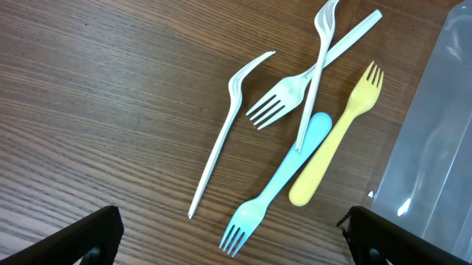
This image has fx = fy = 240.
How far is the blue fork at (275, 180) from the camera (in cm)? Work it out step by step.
Real size ≈ 16.2 cm
Edges: (222, 250), (326, 114)
Size in pixels = √((326 - 222)² + (250 - 114)²) = 171 px
Depth = focal length × real size / size in pixels = 240 × 16.2 / 171 = 22.7 cm
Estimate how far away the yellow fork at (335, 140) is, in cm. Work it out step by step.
Real size ≈ 15.7 cm
Edges: (295, 204), (380, 70)
Size in pixels = √((380 - 295)² + (204 - 70)²) = 159 px
Depth = focal length × real size / size in pixels = 240 × 15.7 / 159 = 23.7 cm
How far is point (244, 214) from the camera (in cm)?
22.2
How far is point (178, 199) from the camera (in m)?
0.220
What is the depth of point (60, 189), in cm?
20.9
